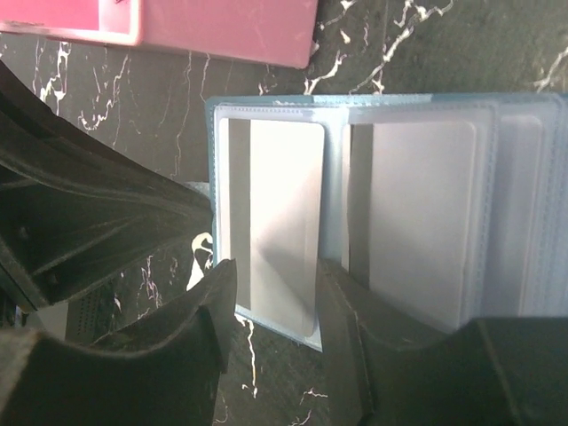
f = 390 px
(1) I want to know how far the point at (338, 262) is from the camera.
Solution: roughly 142 millimeters
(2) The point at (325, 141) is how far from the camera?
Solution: roughly 138 millimeters
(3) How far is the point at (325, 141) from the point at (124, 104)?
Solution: roughly 153 millimeters
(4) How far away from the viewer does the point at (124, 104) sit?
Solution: roughly 234 millimeters
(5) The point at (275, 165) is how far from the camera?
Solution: roughly 154 millimeters
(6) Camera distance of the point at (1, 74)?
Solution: roughly 129 millimeters
